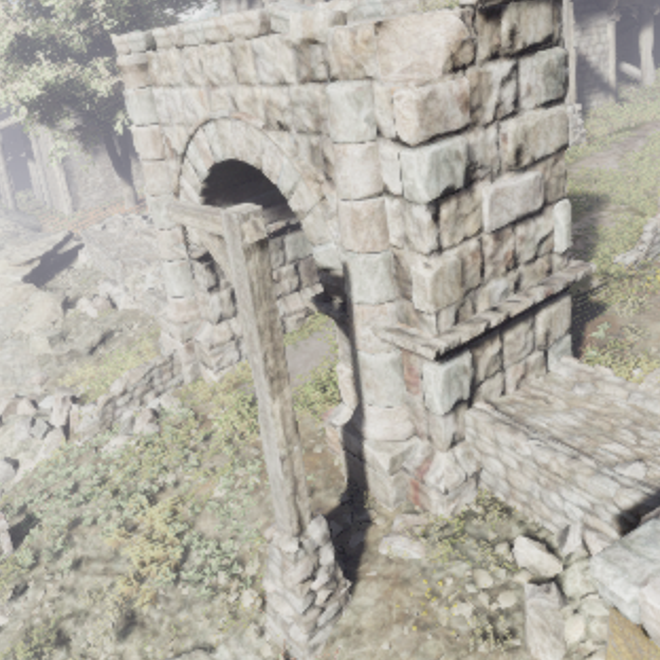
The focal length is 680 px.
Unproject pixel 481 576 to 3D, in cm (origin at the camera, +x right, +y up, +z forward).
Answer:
(157, -254, 770)

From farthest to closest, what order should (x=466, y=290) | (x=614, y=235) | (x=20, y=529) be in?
(x=614, y=235) > (x=20, y=529) > (x=466, y=290)

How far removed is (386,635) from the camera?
25.0 feet

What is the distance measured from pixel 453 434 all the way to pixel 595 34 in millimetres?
17810

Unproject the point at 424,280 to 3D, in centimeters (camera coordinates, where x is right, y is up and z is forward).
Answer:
(100, 58, 743)

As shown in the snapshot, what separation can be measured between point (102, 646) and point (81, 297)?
12.7m

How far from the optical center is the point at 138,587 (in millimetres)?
9505

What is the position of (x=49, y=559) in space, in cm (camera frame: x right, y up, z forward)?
(-418, -332, 1026)

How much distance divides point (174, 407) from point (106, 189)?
83.9 feet

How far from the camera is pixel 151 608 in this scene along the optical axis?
921 cm

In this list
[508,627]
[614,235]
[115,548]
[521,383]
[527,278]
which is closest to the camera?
[508,627]

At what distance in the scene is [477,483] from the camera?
8629 mm

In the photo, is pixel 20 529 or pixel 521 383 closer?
pixel 521 383

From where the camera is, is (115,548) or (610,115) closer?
(115,548)

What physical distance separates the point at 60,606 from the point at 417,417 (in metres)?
5.65

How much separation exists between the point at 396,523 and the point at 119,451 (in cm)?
544

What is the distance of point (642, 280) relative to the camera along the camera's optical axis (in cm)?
1202

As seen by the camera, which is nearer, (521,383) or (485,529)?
(485,529)

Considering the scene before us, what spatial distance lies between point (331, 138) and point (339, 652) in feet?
18.5

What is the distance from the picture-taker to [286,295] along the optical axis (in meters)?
13.4

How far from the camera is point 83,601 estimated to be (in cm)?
964

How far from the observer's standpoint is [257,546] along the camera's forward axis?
924 cm

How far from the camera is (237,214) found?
19.5ft
